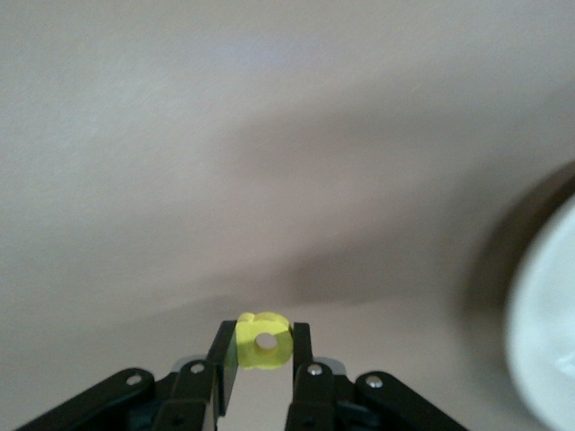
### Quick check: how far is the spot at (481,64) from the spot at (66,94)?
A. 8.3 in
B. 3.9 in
A

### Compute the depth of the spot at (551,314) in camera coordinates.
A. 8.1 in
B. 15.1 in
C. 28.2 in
A

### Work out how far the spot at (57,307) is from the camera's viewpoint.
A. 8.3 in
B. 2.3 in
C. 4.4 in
A

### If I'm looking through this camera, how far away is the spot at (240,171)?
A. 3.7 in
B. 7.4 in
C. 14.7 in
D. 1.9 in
B

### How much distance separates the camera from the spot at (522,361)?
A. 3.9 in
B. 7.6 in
B

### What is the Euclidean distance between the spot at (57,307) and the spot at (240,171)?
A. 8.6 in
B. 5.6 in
B

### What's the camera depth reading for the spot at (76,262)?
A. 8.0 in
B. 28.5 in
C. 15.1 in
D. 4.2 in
A

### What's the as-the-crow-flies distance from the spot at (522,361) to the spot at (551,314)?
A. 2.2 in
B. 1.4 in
B

